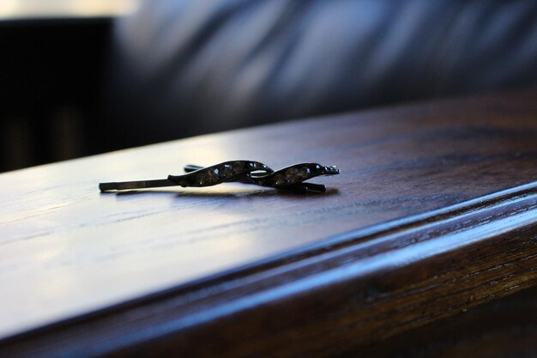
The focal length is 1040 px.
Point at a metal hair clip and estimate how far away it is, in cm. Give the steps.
Position in the image: (236, 176)
Edges: (99, 185), (339, 172)
Apparent size = sqrt((339 - 99)^2 + (185 - 172)^2) = 240 px
Actual size: about 5.6 cm
Distance = focal length * actual size / apparent size = 1040 * 5.6 / 240 = 24.3 cm
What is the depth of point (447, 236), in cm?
21.2
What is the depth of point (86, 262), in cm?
19.9
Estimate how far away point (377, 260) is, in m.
0.203
